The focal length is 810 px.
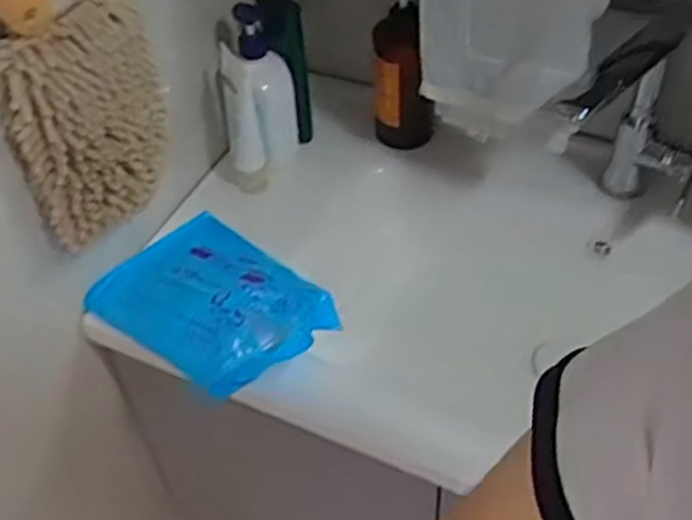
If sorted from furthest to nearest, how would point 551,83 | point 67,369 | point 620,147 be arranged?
point 67,369
point 620,147
point 551,83

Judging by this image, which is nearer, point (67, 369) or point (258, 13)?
point (258, 13)

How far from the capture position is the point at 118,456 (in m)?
1.29

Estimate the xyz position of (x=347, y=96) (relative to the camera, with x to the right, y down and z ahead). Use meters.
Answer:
(0.002, -0.219, 1.081)

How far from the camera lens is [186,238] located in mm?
885

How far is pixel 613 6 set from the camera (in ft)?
2.44

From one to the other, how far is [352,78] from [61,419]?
0.69 m

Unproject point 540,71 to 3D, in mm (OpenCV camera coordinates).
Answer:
(194, -188, 813)

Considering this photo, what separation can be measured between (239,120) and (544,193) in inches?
14.81

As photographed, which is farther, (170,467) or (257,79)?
(170,467)

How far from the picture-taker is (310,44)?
1.03 metres

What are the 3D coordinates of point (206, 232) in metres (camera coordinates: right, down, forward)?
(-0.155, -0.031, 0.893)

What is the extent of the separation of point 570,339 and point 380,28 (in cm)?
42.6

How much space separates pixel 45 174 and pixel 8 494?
30.96 inches

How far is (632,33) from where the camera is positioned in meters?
0.80

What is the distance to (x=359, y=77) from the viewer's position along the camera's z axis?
109.8 centimetres

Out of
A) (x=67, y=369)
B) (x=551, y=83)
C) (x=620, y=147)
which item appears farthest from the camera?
(x=67, y=369)

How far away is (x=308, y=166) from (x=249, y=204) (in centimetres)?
9.3

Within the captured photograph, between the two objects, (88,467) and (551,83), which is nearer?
(551,83)

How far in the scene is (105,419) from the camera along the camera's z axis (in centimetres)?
126.6

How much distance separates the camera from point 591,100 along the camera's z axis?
0.77 m

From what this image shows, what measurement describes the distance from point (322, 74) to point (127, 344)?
1.560ft

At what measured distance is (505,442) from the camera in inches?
28.64
